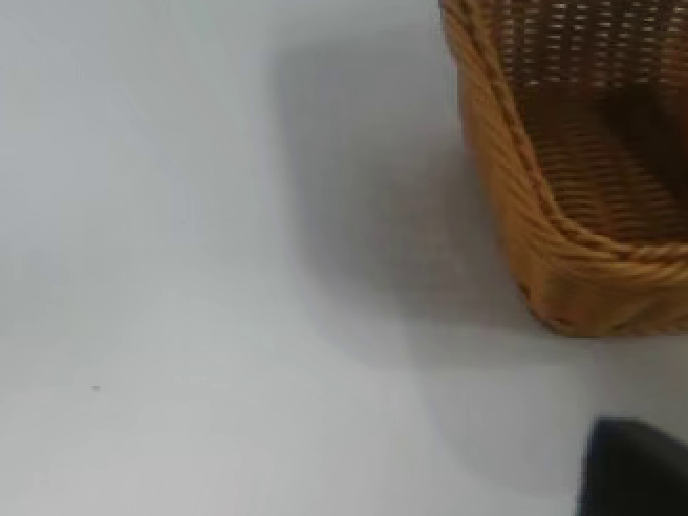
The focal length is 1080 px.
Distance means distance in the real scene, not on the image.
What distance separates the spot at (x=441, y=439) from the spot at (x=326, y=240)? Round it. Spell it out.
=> Ten centimetres.
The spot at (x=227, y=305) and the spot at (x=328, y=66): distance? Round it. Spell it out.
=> Sixteen centimetres.
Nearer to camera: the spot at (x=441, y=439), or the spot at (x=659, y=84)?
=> The spot at (x=441, y=439).
